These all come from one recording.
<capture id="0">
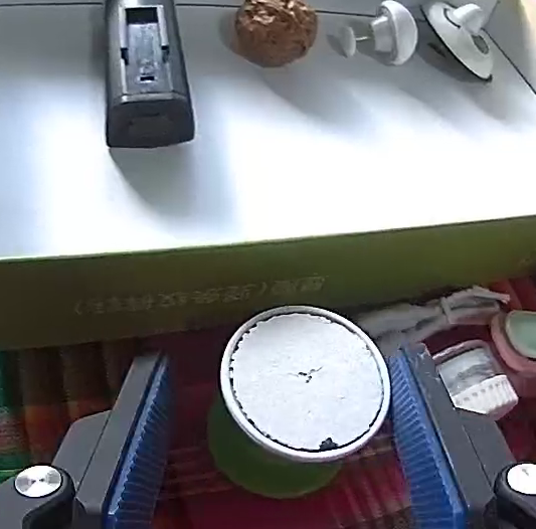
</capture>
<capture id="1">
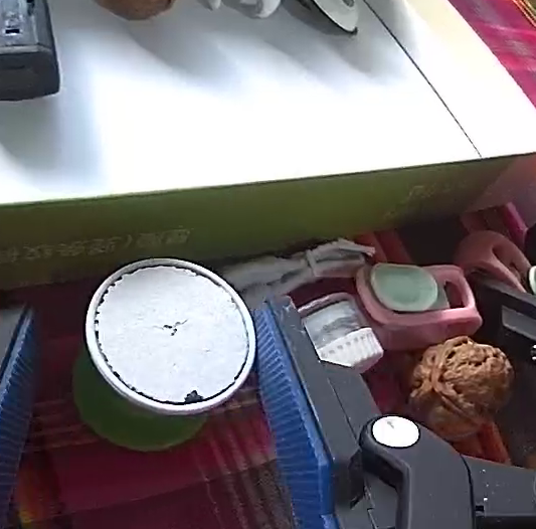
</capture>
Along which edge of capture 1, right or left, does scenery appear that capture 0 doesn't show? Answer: Right.
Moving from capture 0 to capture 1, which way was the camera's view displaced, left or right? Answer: Right.
